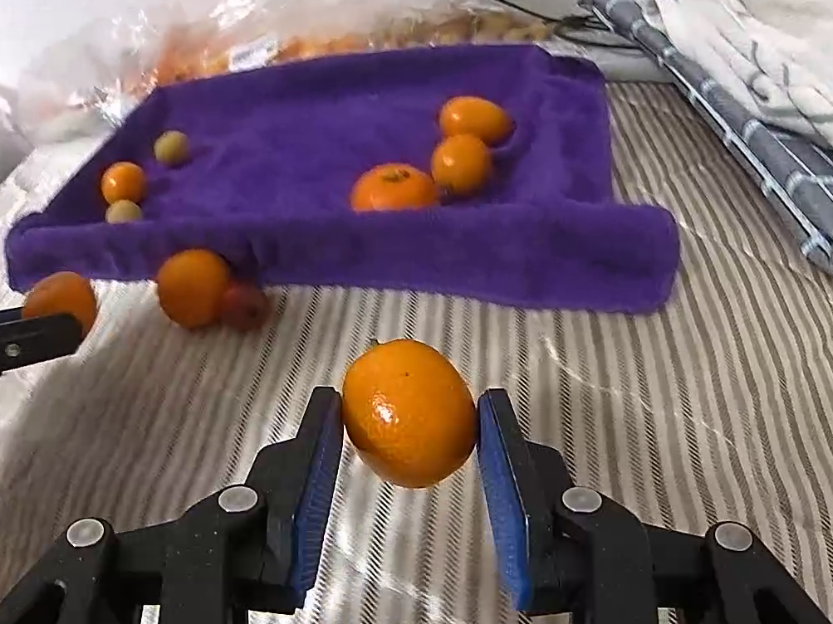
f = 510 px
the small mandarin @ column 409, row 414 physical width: 29 millimeters
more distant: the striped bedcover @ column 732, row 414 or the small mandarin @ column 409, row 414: the striped bedcover
